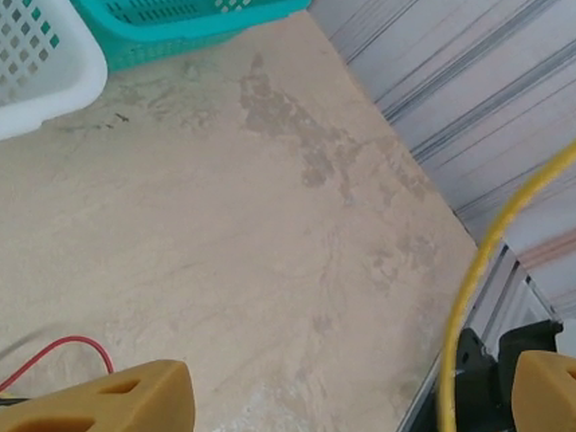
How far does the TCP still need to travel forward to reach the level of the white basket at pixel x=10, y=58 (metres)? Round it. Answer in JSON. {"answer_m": 0.27}
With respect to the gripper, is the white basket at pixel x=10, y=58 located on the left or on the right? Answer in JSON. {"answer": "left"}
